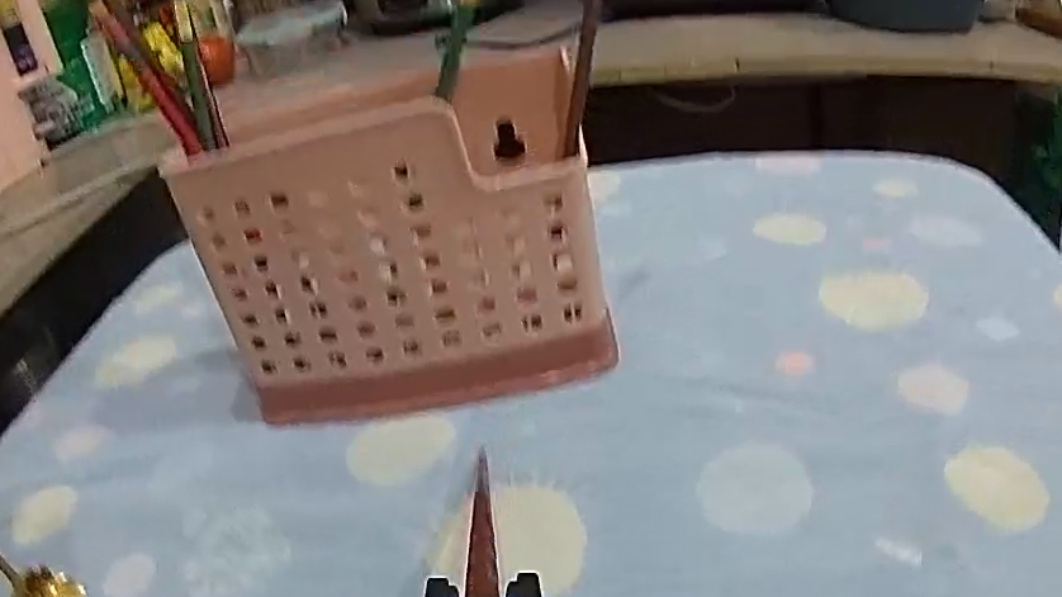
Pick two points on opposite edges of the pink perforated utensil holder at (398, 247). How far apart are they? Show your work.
Actual span ≈ 16.2 cm
Opposite edges: (358, 84), (424, 408)
Span in pixels = √((424 − 358)² + (408 − 84)²) = 331 px
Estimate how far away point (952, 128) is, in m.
0.777
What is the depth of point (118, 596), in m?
0.321
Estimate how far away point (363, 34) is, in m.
1.045
